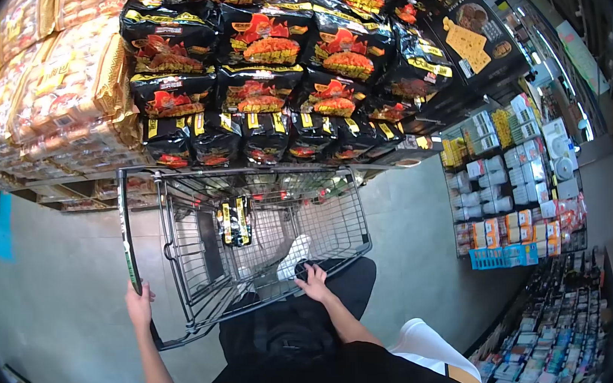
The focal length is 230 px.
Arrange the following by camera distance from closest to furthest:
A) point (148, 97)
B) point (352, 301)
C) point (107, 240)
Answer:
point (148, 97), point (352, 301), point (107, 240)

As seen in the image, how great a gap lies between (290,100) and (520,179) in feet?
7.17

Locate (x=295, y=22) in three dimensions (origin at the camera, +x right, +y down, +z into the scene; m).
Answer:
(-0.021, -0.325, 0.357)

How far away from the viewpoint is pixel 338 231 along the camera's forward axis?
1123 mm

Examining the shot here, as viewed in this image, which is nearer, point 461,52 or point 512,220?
point 461,52

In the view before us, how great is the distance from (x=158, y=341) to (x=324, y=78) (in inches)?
30.70

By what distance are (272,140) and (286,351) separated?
1.609 feet

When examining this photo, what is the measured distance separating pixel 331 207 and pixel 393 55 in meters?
0.84

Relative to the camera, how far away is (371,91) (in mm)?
570

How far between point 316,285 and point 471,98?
782mm

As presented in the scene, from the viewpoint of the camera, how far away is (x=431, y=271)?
2.01 meters

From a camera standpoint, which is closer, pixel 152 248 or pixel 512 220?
pixel 152 248

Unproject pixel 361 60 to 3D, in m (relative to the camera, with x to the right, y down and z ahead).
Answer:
(0.125, -0.295, 0.452)

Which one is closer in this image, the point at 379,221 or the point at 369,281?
the point at 369,281

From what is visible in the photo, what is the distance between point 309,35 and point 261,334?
672 mm

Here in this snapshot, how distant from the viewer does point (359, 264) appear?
2.724 ft

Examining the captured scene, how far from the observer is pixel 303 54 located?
0.46m

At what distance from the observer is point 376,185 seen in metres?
2.00

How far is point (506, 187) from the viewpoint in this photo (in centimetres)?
173.4

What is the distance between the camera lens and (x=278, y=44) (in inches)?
15.58

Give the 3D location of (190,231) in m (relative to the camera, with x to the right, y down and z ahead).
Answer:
(-0.721, 0.250, 1.292)

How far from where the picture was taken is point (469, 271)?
82.82 inches

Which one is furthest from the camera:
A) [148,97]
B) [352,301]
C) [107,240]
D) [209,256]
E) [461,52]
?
[107,240]
